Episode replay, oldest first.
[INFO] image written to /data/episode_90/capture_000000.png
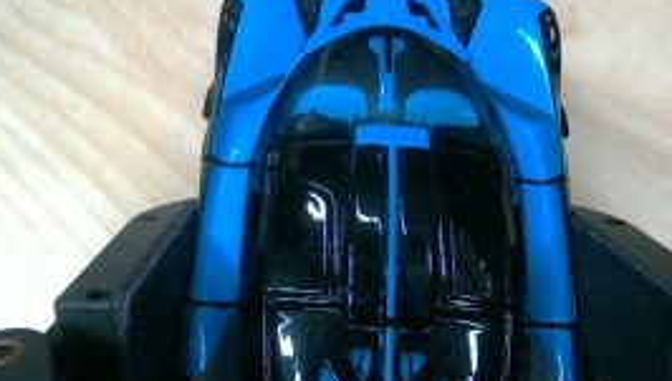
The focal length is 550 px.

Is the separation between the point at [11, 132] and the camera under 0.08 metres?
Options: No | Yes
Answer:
No
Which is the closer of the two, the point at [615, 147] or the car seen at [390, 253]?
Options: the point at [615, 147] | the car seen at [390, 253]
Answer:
the car seen at [390, 253]
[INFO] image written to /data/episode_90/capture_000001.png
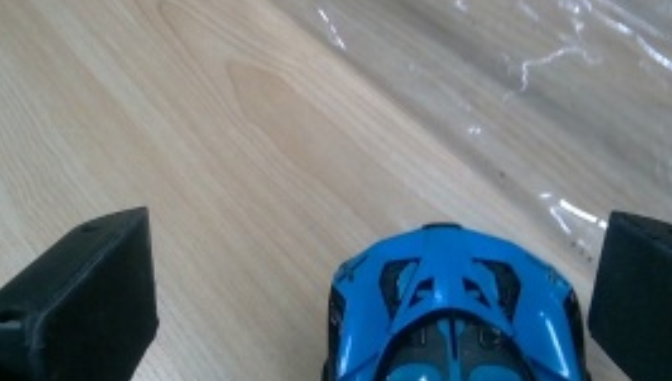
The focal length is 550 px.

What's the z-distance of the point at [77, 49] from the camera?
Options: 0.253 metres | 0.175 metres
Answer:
0.253 metres
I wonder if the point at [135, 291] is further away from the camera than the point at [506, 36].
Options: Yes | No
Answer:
No
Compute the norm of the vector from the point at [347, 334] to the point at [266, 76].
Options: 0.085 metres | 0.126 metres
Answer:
0.126 metres
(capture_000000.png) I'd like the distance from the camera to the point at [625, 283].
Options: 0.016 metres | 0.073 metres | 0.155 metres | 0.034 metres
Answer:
0.073 metres
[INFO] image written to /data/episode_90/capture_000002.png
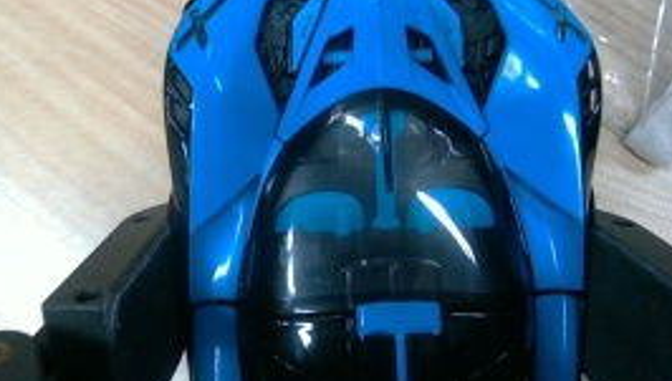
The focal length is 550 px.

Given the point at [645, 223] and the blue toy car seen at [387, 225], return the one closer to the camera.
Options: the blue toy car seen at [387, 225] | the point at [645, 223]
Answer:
the blue toy car seen at [387, 225]
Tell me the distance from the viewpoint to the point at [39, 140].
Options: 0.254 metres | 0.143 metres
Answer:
0.143 metres
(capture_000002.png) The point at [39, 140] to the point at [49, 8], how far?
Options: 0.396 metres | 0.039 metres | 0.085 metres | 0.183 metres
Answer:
0.039 metres
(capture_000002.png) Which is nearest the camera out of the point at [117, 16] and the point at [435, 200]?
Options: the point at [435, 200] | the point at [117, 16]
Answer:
the point at [435, 200]
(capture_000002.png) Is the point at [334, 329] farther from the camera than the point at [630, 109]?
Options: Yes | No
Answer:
No
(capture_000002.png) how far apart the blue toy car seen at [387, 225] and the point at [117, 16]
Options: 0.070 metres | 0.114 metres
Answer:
0.114 metres
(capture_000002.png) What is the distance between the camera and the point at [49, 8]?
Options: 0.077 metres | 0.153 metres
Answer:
0.153 metres
